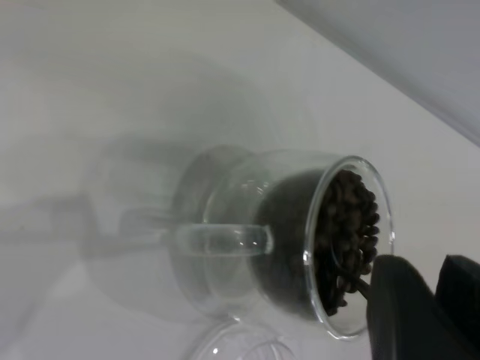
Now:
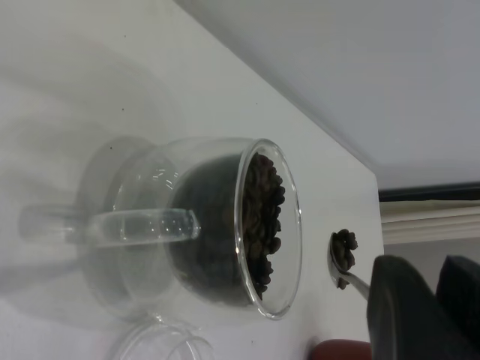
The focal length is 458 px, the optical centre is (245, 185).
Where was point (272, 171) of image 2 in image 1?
[360, 186]
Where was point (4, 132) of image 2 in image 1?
[111, 143]
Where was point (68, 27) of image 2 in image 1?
[175, 47]
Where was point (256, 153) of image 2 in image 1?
[341, 170]
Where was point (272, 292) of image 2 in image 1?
[348, 312]
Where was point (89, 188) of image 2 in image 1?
[184, 193]
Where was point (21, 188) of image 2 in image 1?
[123, 192]
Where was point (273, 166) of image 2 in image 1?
[361, 181]
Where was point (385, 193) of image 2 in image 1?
out of view
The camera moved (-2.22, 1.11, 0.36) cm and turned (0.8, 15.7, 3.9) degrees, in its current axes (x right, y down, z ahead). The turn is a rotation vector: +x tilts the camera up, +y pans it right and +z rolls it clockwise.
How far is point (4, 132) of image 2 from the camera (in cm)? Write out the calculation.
Match in image 1: (111, 143)
Lens distortion: small
Without the rotation = (111, 143) rotated by (-0.8, -15.7, -3.9) degrees = (-44, 159)
Disparity in x = -44 - 4 = -48 px
Pixels from centre = -44 - 245 = -289 px
Depth = (focal length * move right - pixels from centre * move ahead) / disparity = (458 * (-2.22) - (-289) * 0.36) / (-48) = (-1016.76 - (-104.04)) / (-48) = -912.72 / (-48) = 19.0 cm
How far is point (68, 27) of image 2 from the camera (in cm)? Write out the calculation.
Match in image 1: (175, 47)
Lens distortion: small
Without the rotation = (175, 47) rotated by (-0.8, -15.7, -3.9) degrees = (28, 52)
Disparity in x = 28 - 68 = -40 px
Pixels from centre = 28 - 245 = -217 px
Depth = (focal length * move right - pixels from centre * move ahead) / disparity = (458 * (-2.22) - (-217) * 0.36) / (-40) = (-1016.76 - (-78.12)) / (-40) = -938.64 / (-40) = 23.5 cm
